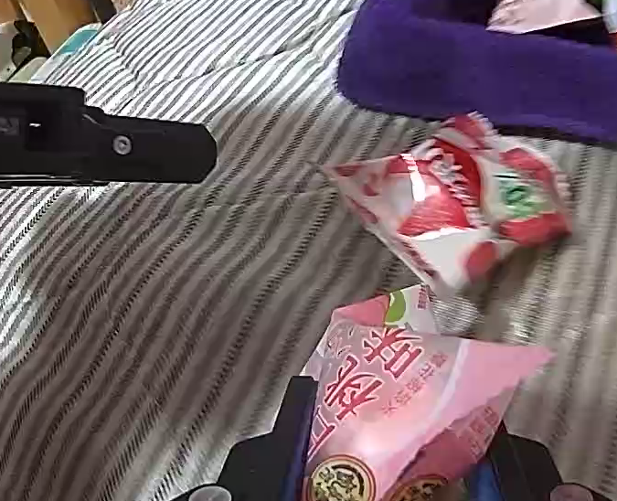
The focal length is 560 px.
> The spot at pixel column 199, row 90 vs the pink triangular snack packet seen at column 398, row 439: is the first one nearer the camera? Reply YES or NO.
NO
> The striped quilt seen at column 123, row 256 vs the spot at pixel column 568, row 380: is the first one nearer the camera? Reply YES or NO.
NO
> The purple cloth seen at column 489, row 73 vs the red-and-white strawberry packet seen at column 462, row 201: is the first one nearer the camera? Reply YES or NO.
NO
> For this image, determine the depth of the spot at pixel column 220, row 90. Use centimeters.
Depth: 26.6 centimeters.
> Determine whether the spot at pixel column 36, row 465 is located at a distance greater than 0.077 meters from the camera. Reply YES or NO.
YES
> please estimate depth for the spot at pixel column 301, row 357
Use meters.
Close to 0.164 meters.
